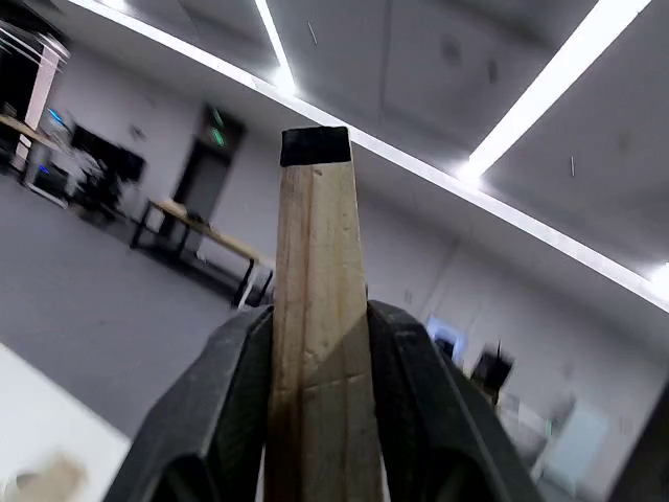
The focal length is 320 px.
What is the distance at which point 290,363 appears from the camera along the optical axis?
81 millimetres

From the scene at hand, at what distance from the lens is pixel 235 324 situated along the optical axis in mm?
88

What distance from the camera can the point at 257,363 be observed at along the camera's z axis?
7.7cm

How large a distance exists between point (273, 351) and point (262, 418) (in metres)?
0.016

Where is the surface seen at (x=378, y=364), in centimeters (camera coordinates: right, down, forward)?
(1.2, 2.2, 8.1)

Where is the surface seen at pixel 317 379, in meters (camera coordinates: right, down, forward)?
(-0.003, 0.025, 0.079)

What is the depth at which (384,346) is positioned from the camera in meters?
0.080

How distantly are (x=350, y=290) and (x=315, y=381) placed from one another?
1.07 inches

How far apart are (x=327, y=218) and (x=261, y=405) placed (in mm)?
57

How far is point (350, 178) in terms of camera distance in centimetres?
10.9

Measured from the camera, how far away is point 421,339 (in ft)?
0.256

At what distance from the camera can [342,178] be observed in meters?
0.108

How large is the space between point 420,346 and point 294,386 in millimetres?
32

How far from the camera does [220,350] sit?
3.02 inches

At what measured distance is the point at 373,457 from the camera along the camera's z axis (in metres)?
0.076

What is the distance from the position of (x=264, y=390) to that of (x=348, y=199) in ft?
0.210

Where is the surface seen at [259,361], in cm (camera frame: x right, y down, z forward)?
(-1.7, 2.1, 7.9)

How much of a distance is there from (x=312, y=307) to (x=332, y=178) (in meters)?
0.047
